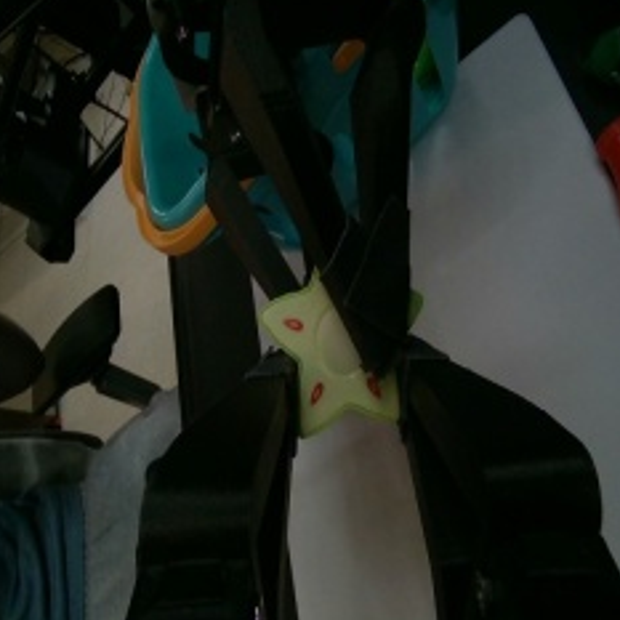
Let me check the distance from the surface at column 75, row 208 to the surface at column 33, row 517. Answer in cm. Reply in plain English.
Somewhere around 31.7 cm.
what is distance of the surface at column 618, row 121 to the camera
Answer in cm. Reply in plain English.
Somewhere near 22.5 cm.
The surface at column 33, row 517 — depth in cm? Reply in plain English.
Approximately 56.1 cm.
